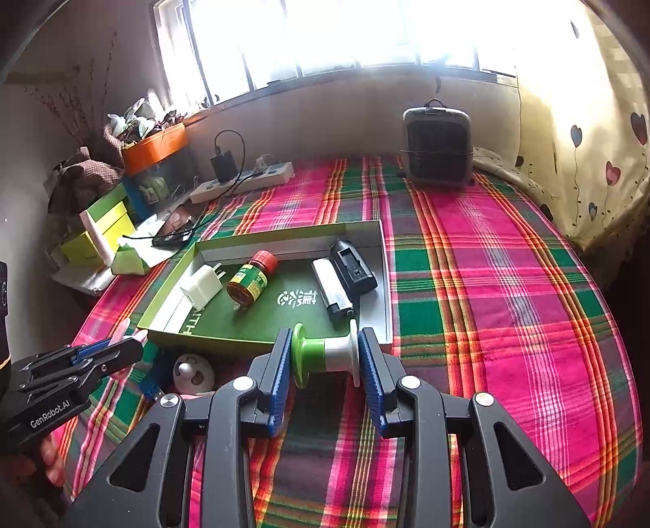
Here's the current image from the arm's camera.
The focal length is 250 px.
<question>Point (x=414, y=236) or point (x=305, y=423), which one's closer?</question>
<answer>point (x=305, y=423)</answer>
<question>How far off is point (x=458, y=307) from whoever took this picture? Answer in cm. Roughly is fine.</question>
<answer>19</answer>
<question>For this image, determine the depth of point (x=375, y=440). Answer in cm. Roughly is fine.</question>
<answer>13</answer>
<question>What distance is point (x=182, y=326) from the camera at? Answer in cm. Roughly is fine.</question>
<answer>24</answer>
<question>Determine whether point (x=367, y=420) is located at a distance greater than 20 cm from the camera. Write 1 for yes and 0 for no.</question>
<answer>0</answer>
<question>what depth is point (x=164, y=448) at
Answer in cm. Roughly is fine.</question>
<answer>4</answer>
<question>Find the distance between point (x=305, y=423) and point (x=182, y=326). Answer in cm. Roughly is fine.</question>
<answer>17</answer>
